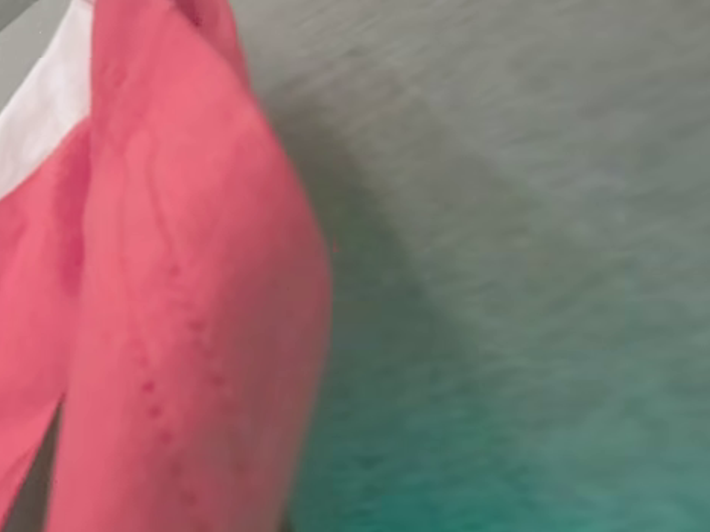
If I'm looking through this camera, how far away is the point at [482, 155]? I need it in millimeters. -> It's about 130 millimeters away.
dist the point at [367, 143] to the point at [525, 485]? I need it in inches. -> The distance is about 2.6 inches.
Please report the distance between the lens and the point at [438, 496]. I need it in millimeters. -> About 106 millimeters from the camera.
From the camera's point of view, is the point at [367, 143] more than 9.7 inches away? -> nope
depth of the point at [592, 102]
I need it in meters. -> 0.128 meters from the camera.
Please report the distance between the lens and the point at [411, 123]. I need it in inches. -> It's 5.5 inches away.
